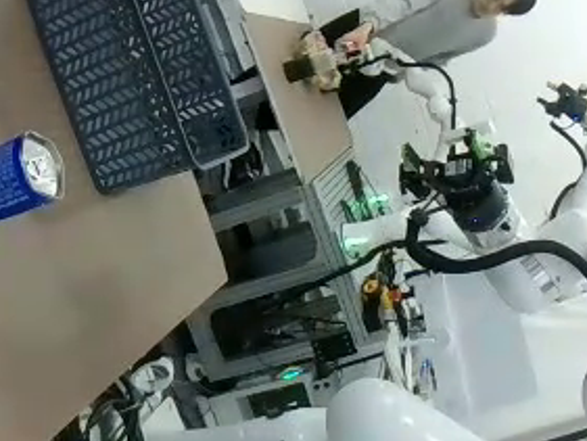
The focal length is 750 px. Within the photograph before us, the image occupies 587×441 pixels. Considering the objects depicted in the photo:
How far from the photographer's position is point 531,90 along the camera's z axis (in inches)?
163.15

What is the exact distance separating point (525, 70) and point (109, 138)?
3.72m

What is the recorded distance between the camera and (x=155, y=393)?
1.05m

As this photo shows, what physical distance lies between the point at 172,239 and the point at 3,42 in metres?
0.36

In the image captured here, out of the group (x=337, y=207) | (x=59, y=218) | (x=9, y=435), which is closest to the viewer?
(x=9, y=435)

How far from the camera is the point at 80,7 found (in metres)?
0.79

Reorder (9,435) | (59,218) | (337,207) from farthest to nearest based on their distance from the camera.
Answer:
(337,207)
(59,218)
(9,435)

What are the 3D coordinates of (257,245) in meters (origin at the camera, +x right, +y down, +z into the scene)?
(-0.145, 0.101, 3.109)

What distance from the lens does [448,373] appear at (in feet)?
8.79

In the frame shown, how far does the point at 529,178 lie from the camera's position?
4.25m

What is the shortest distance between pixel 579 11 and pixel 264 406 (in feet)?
9.11

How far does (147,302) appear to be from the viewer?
86.9 centimetres

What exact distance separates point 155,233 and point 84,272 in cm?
19.6

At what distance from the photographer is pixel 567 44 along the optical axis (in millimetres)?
4036

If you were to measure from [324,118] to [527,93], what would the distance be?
5.359 feet

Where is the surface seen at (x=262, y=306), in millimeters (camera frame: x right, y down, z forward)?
(-123, 339, 2995)

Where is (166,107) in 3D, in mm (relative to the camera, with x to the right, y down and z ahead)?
(-135, -123, 799)

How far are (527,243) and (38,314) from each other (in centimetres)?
66.2

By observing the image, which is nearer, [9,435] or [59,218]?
[9,435]

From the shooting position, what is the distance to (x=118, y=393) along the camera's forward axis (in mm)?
970

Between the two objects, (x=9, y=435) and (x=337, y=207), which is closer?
(x=9, y=435)

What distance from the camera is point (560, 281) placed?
103.4 cm
